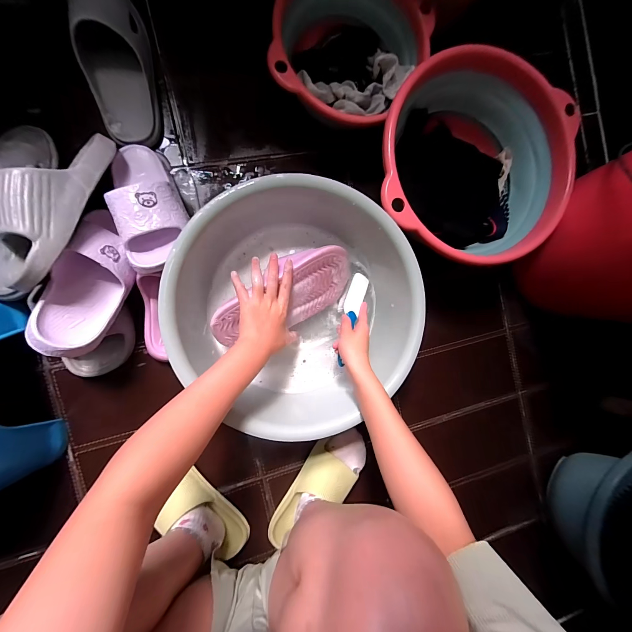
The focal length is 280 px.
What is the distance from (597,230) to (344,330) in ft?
1.489

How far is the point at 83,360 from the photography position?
0.473m

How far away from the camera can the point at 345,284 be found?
533mm

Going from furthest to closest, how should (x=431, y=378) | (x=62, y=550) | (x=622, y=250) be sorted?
(x=431, y=378)
(x=622, y=250)
(x=62, y=550)

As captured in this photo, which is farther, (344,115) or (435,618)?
(344,115)

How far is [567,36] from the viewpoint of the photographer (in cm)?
67.4

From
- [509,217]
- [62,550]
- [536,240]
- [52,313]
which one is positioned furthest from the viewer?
[509,217]

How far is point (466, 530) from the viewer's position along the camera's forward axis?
12.11 inches

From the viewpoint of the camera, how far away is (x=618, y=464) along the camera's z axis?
1.891 ft

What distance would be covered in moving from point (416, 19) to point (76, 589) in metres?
0.822

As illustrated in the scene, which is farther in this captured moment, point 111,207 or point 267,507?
point 267,507

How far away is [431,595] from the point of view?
0.192m

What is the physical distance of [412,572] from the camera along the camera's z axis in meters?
0.198

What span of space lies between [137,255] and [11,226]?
0.131m

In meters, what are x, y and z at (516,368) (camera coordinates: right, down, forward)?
(0.463, 0.120, 0.645)

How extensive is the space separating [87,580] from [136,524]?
0.037 m

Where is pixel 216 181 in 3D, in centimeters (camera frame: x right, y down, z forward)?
(-18.8, -25.5, 53.0)

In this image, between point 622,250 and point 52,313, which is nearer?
point 52,313

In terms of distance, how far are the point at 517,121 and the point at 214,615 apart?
938 millimetres

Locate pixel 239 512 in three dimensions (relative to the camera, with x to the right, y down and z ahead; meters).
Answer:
(-0.148, 0.378, 0.538)

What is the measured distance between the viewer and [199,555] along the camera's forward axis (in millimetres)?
424

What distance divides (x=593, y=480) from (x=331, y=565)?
2.364 feet

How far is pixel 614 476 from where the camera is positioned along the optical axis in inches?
22.69
